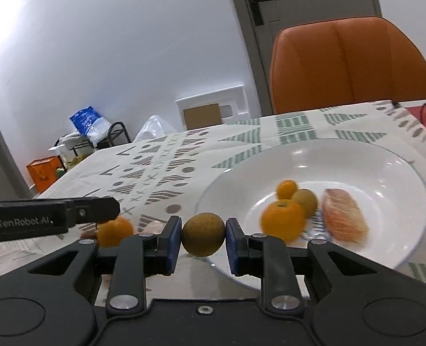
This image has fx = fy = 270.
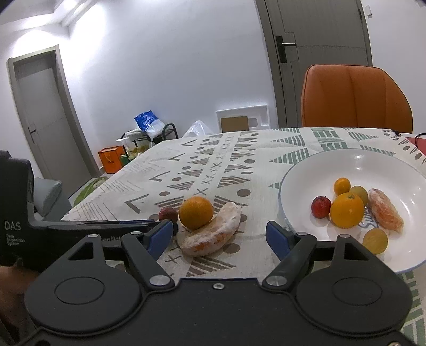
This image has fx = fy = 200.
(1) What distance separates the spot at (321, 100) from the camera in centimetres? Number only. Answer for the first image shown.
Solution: 66.0
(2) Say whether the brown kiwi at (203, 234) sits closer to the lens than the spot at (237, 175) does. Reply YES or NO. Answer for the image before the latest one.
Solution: YES.
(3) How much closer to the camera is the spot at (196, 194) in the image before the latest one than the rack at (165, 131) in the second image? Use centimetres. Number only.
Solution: 153.0
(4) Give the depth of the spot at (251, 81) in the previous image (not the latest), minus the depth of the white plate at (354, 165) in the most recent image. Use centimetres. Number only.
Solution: 139.1
